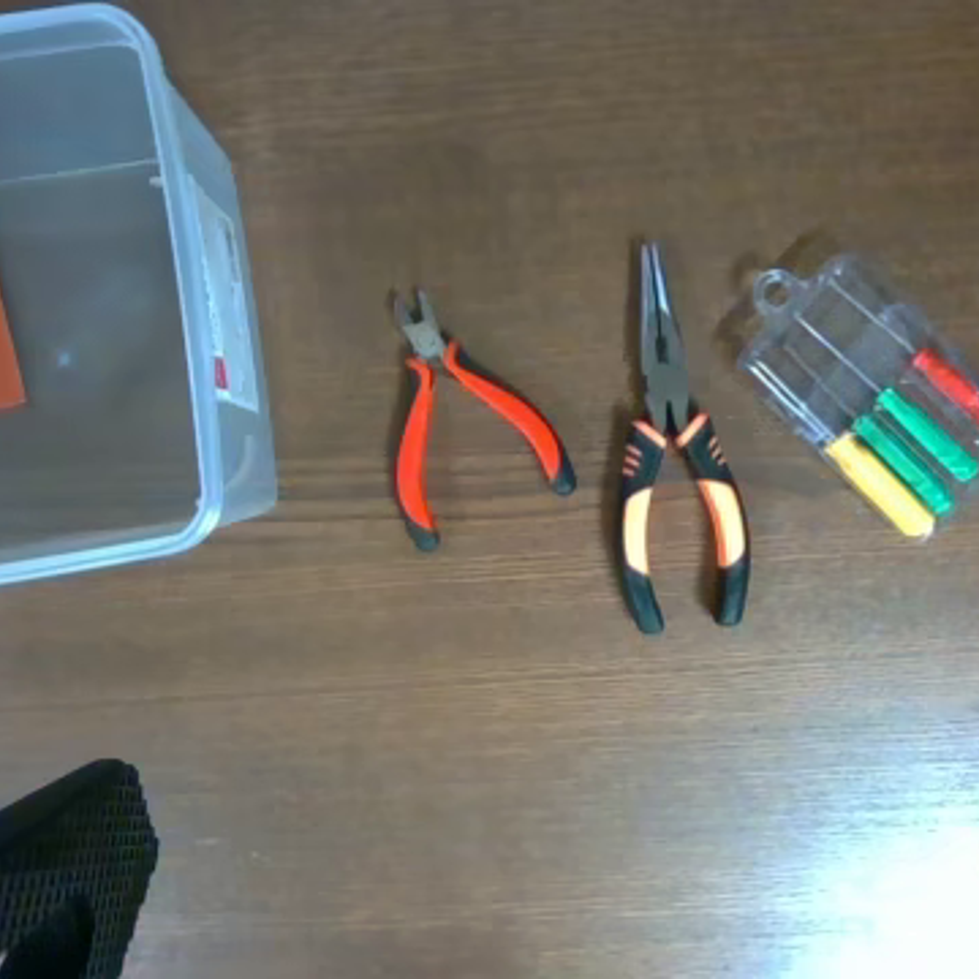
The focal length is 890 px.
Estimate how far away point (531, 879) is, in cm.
39.2
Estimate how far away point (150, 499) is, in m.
0.391
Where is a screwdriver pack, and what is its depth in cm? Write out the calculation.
Location: (871, 390)
Edges: (761, 274), (978, 491)
Size in the image = √((978 − 761)² + (491 − 274)²) = 307 px
Physical size ≈ 13.7 cm
Distance = focal length × physical size / size in the image = 890 × 13.7 / 307 = 39.7 cm
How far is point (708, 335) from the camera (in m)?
0.394
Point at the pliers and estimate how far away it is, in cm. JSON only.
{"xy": [431, 344], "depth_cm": 38.5}
